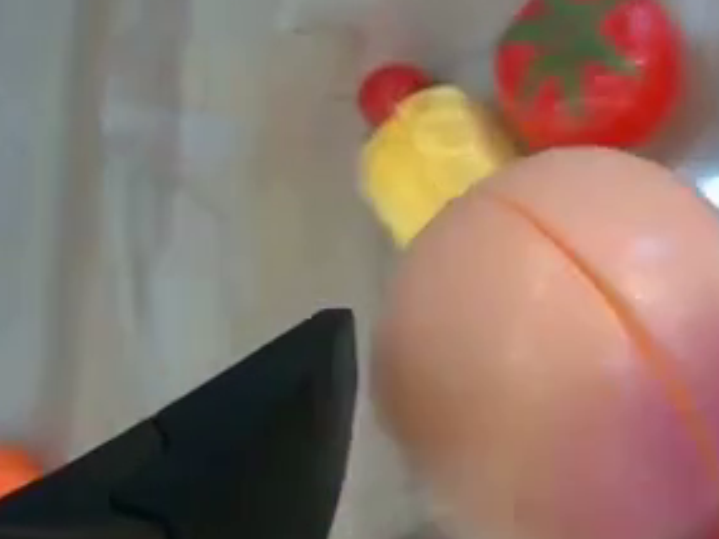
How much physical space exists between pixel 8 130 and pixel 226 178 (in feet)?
0.446

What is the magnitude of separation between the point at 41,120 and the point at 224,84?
108mm

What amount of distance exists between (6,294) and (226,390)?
36.9 centimetres

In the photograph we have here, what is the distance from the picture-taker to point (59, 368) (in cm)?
40.2

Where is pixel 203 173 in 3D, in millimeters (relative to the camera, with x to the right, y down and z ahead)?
(-62, -40, 356)

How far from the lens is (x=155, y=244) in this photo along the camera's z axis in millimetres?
370

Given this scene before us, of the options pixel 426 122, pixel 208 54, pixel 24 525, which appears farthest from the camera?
pixel 208 54

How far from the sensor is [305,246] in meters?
0.327

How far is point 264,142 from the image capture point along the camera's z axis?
33.8cm

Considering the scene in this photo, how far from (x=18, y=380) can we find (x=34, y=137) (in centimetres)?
11.2

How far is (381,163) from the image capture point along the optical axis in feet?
0.836

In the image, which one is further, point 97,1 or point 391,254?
point 97,1

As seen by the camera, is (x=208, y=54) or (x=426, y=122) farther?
(x=208, y=54)

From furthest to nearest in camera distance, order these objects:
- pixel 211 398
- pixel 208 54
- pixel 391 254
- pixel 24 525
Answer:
pixel 208 54 > pixel 391 254 > pixel 211 398 > pixel 24 525

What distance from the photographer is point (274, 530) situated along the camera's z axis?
0.264 feet

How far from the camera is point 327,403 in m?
0.094

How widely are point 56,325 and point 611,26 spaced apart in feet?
0.959

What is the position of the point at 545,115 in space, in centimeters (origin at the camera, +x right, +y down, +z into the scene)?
(5.1, -4.2, 21.9)

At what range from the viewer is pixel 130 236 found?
0.378 meters

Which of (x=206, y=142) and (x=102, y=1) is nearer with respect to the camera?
(x=206, y=142)

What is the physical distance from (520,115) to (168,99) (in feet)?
0.623

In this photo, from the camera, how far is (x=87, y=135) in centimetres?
39.3

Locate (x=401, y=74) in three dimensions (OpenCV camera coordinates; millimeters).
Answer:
(15, -67, 281)
